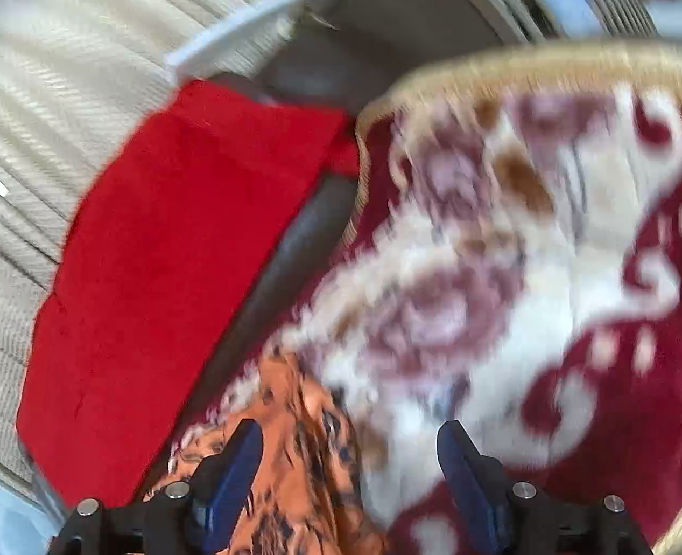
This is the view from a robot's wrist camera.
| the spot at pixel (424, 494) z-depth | 13.8 cm |
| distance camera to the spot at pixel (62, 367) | 62.0 cm |
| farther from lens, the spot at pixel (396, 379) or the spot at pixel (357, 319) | The spot at pixel (357, 319) |
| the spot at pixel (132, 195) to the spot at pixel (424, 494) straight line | 73.5 cm |
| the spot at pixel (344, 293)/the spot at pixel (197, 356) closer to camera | The spot at pixel (344, 293) |
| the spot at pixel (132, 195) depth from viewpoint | 59.8 cm |
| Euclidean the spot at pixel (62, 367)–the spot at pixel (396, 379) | 88.5 cm |
